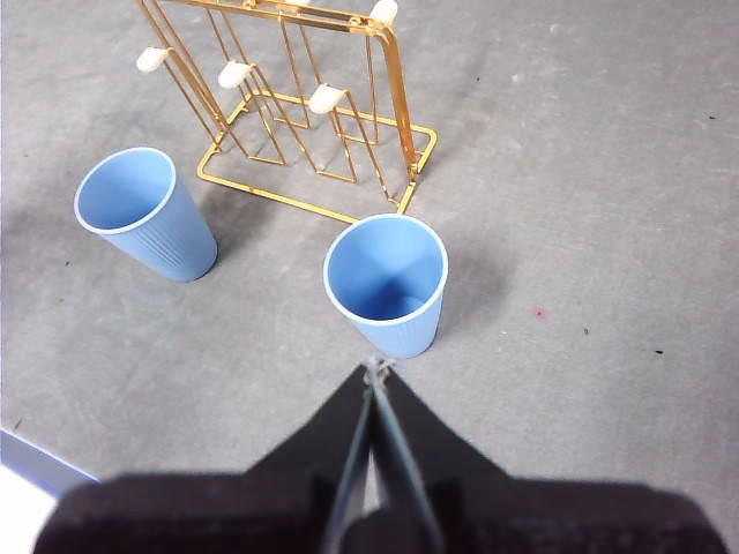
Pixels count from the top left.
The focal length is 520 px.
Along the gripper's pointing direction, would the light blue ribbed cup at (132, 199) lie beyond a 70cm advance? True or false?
false
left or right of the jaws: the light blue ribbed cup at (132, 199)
Left, judging by the image.
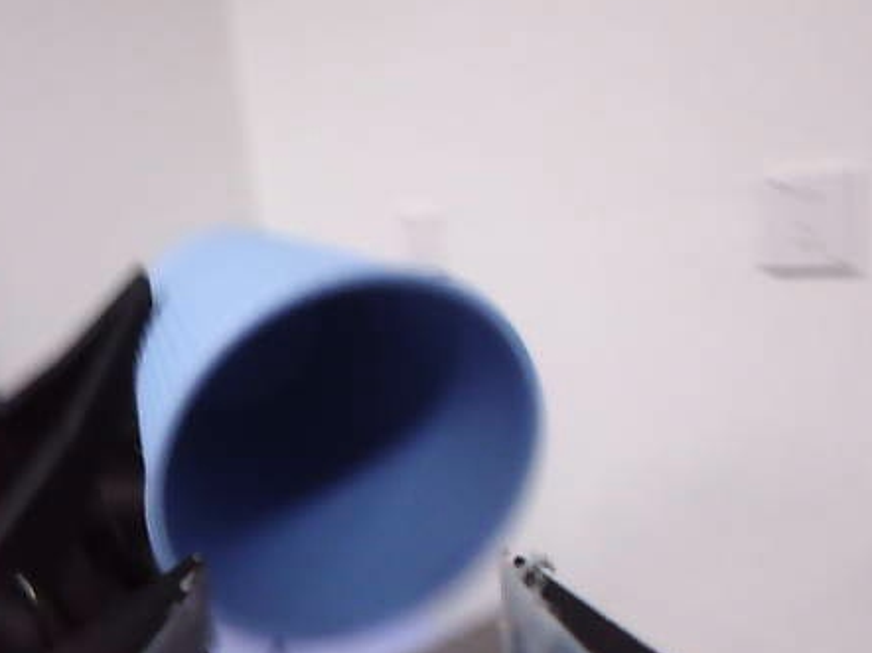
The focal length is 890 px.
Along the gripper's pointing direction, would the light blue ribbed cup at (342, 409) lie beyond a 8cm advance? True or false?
true
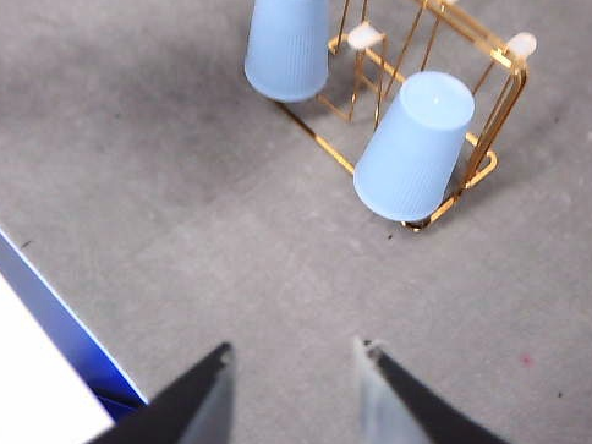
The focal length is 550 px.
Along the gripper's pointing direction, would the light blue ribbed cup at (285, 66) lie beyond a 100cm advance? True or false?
false
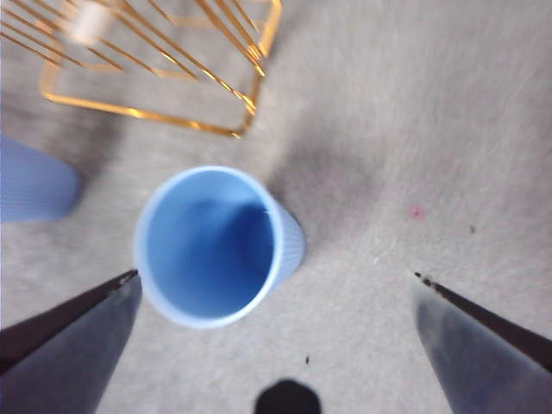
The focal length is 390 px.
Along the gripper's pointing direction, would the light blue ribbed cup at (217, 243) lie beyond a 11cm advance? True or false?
true
